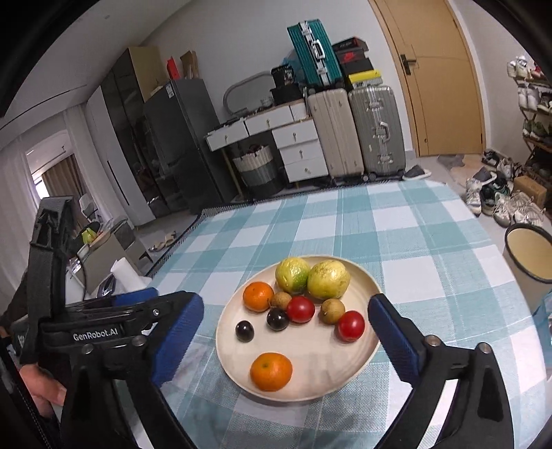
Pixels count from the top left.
<question>Compare the depth of the surface at (363, 114) and the surface at (441, 288); which is closer to the camera?</question>
<answer>The surface at (441, 288).</answer>
<question>Checking: how far is the surface at (363, 114) from the surface at (291, 171)? Use m.</question>
<answer>0.76 m.</answer>
<question>Please report the distance between the lens and the surface at (291, 171). Use m.</question>
<answer>1.72 m.</answer>
<question>Judging by depth only, is the surface at (317, 172) nearer to the viewer than the surface at (380, 377)? Return a boolean.</question>
<answer>False</answer>
<question>How far is the surface at (441, 288) located from the surface at (297, 110)? Use m.</question>
<answer>1.61 m.</answer>
<question>At what distance from the camera does the surface at (312, 407) appear? Use m.</question>
<answer>0.15 m.</answer>
